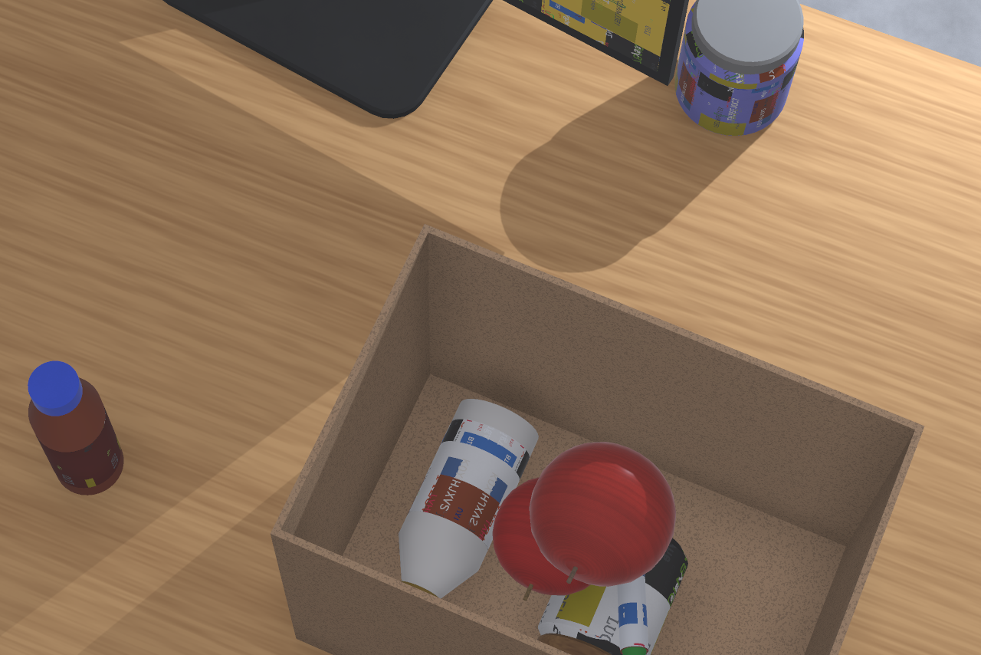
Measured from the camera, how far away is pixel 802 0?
8.346ft

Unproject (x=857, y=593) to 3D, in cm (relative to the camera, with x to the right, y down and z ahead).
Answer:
(19.5, 14.1, 113.3)

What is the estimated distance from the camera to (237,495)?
54.23 inches

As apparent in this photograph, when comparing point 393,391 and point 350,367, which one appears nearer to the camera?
point 393,391

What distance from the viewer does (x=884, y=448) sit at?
120.9 centimetres

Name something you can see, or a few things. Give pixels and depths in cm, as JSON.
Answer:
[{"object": "bottle", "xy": [73, 429], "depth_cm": 127.8}]

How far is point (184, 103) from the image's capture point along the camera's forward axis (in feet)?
4.879

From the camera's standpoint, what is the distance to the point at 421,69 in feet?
4.890

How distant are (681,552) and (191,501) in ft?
1.041

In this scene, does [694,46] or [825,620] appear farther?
[694,46]

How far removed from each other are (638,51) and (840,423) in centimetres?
31.1

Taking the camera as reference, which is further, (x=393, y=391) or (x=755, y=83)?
(x=755, y=83)

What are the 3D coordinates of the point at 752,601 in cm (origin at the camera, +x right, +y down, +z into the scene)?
(16.6, 17.3, 135.4)

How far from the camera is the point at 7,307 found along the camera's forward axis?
4.674ft

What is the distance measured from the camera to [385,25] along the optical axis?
1.503 meters

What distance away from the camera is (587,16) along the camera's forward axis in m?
1.383

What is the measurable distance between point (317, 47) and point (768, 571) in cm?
47.9

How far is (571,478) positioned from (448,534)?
159 millimetres
